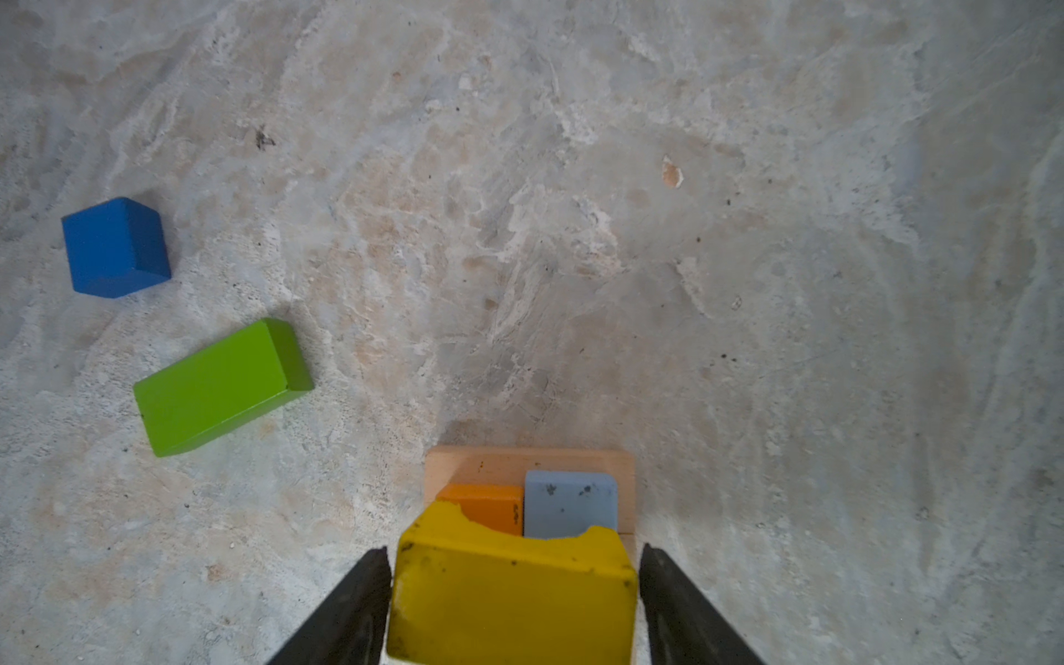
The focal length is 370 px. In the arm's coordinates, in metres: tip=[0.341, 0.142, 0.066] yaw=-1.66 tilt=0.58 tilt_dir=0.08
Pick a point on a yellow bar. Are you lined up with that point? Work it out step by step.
Yellow bar: at (513, 599)
Where the gripper would land: (509, 570)
Offset right in the image ≈ 0.003 m
Offset up in the image ≈ 0.001 m
Image right, in the arm's axes = (cos(yaw), sin(yaw)) = (cos(-1.66), sin(-1.66)) = (-0.089, -0.996)
Image up, in the arm's axes = (-sin(yaw), cos(yaw)) = (0.996, -0.089)
Move = offset right · image right + offset up · image up = 0.003 · (-0.089, -0.996) + 0.001 · (0.996, -0.089) = (0.001, -0.003) m
Target = tip + move = (0.341, 0.142) + (0.001, -0.003) = (0.342, 0.139) m
Distance to move = √(0.001² + (-0.003)²) = 0.003 m
Lined up (within 0.02 m)? 0.003 < 0.02, so yes
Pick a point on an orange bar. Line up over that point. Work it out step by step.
Orange bar: at (483, 505)
Where the gripper would land: (509, 570)
Offset right in the image ≈ -0.011 m
Offset up in the image ≈ 0.008 m
Image right, in the arm's axes = (cos(yaw), sin(yaw)) = (cos(-1.66), sin(-1.66)) = (-0.089, -0.996)
Image up, in the arm's axes = (-sin(yaw), cos(yaw)) = (0.996, -0.089)
Move = offset right · image right + offset up · image up = -0.011 · (-0.089, -0.996) + 0.008 · (0.996, -0.089) = (0.009, 0.010) m
Target = tip + move = (0.341, 0.142) + (0.009, 0.010) = (0.350, 0.152) m
Distance to move = √(0.009² + 0.010²) = 0.013 m
Lined up before the move (within 0.02 m)? 0.013 < 0.02, so yes
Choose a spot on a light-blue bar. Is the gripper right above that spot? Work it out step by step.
Light-blue bar: at (569, 502)
Where the gripper would land: (509, 570)
Offset right in the image ≈ 0.016 m
Offset up in the image ≈ 0.009 m
Image right, in the arm's axes = (cos(yaw), sin(yaw)) = (cos(-1.66), sin(-1.66)) = (-0.089, -0.996)
Image up, in the arm's axes = (-sin(yaw), cos(yaw)) = (0.996, -0.089)
Move = offset right · image right + offset up · image up = 0.016 · (-0.089, -0.996) + 0.009 · (0.996, -0.089) = (0.008, -0.017) m
Target = tip + move = (0.341, 0.142) + (0.008, -0.017) = (0.349, 0.125) m
Distance to move = √(0.008² + (-0.017)²) = 0.019 m
Lined up (within 0.02 m)? 0.019 < 0.02, so yes
